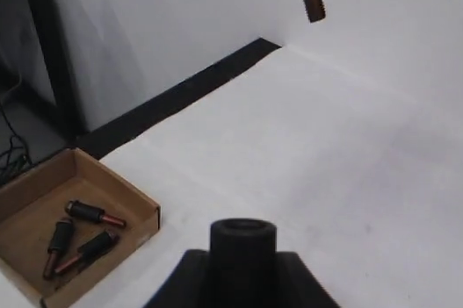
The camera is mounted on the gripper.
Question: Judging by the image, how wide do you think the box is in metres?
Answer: 0.157 m

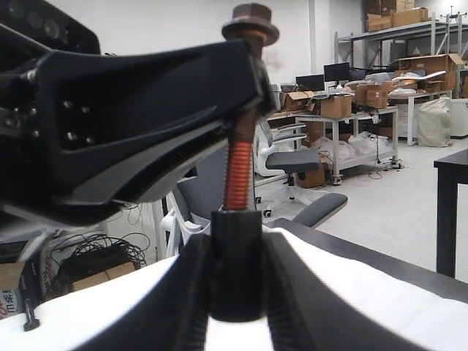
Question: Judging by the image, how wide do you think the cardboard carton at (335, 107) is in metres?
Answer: 0.269 m

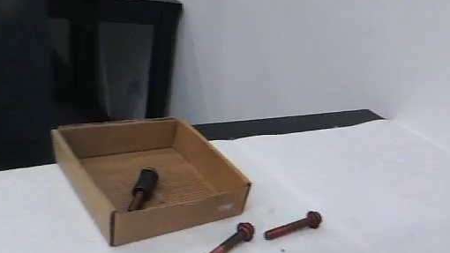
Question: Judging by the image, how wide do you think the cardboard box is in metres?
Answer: 0.158 m

